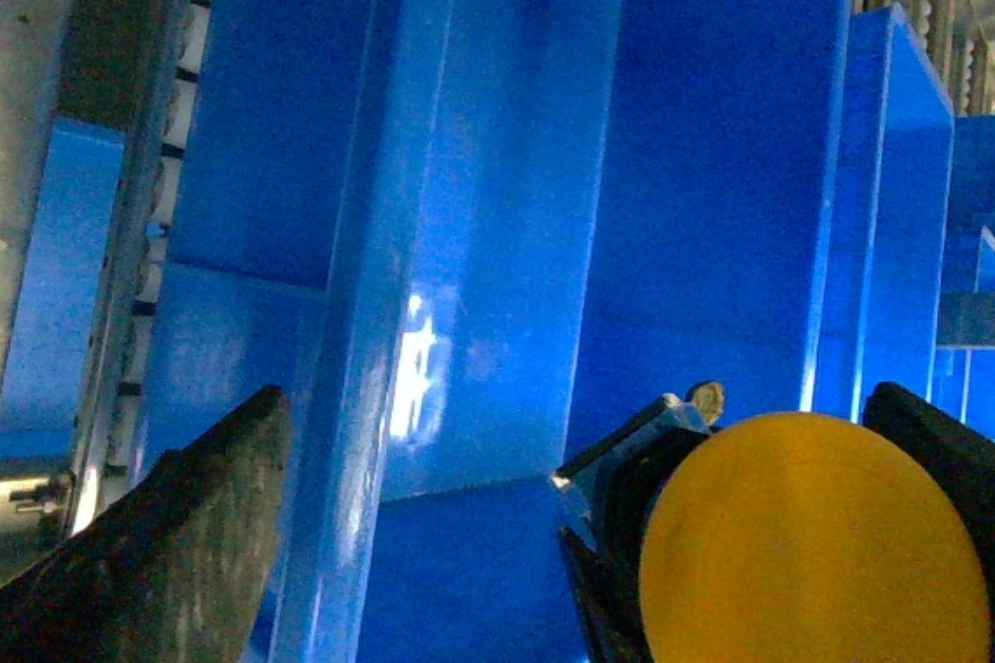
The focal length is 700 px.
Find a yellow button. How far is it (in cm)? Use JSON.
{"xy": [805, 544], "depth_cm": 7.6}
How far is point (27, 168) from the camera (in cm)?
23.8
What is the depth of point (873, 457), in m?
0.079
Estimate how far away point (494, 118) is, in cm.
42.7
